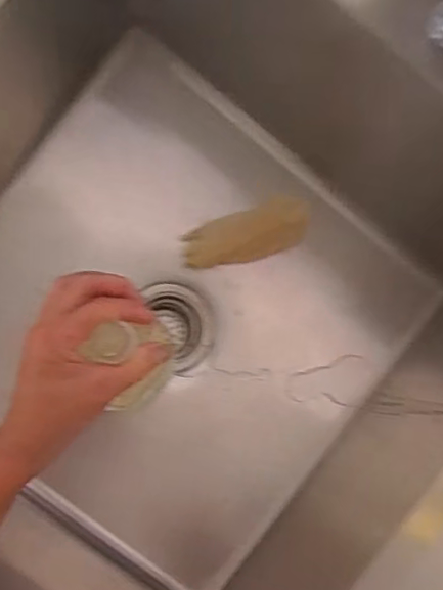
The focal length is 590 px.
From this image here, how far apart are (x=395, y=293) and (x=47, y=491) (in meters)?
0.489

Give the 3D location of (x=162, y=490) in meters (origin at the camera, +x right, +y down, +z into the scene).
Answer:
(-0.079, 0.259, 0.732)

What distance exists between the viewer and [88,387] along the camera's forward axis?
39.2 cm

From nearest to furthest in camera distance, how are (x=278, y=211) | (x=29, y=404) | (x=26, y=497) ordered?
(x=29, y=404)
(x=26, y=497)
(x=278, y=211)

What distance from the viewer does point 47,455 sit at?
38.2 centimetres

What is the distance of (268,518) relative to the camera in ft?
2.321

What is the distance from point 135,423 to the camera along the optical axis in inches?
28.85

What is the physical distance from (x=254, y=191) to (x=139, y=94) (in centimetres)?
17.7

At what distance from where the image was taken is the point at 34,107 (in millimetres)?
765

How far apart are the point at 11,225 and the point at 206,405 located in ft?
1.051

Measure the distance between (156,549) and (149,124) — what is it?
0.531 meters

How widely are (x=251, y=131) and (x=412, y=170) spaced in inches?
7.66

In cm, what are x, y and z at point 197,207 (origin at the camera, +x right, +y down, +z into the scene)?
(-3.4, -10.2, 77.5)

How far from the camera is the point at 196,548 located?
71.5 cm

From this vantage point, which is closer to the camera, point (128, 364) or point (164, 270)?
point (128, 364)

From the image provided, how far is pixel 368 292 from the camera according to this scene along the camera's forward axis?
2.530 ft

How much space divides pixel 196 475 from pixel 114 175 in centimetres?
38.7

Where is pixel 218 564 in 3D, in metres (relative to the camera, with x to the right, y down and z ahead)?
(-0.004, 0.347, 0.700)

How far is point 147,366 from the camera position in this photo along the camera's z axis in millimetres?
411

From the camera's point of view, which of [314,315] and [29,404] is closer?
[29,404]

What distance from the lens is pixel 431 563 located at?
0.475 meters

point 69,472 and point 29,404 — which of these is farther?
point 69,472

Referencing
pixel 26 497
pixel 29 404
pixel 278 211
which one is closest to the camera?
pixel 29 404
